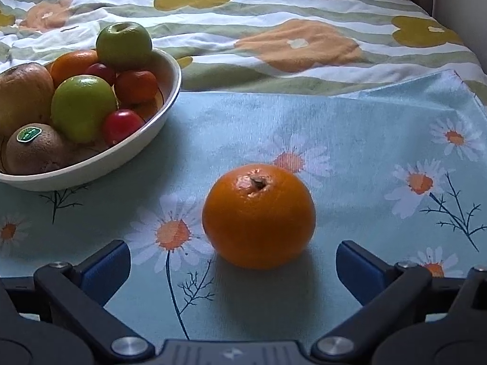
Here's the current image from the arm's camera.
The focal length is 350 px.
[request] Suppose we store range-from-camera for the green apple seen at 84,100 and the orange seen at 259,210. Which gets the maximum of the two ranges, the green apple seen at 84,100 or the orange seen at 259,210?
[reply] The green apple.
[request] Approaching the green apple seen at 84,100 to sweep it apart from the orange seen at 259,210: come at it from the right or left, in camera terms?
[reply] Right.
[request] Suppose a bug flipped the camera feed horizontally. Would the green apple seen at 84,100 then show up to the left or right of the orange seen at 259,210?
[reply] Right.
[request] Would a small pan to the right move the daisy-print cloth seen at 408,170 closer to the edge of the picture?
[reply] No.
